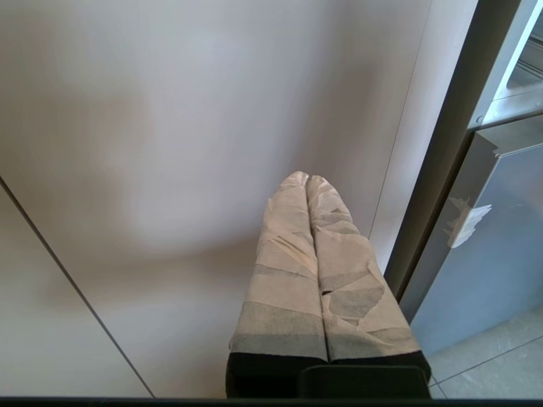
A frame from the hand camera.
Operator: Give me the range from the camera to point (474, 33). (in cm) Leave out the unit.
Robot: 44.6
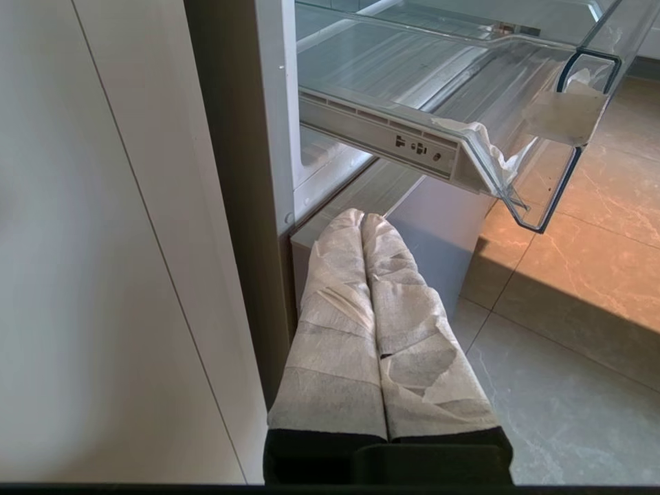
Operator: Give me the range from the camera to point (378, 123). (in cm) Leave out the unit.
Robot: 38.0
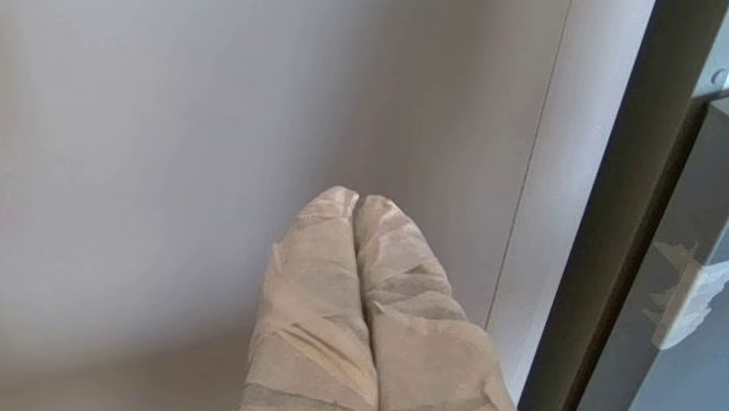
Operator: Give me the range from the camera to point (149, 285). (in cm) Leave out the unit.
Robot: 44.2
